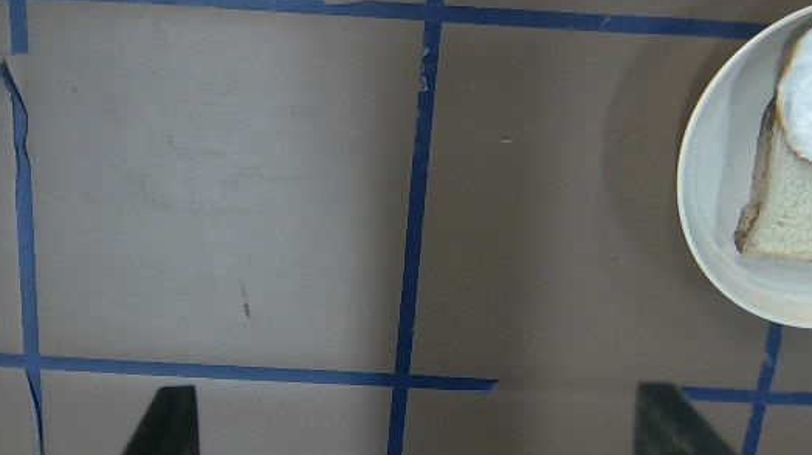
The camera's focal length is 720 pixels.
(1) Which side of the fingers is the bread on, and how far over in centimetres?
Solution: 24.9 to the right
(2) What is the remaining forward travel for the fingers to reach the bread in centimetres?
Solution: 26.5
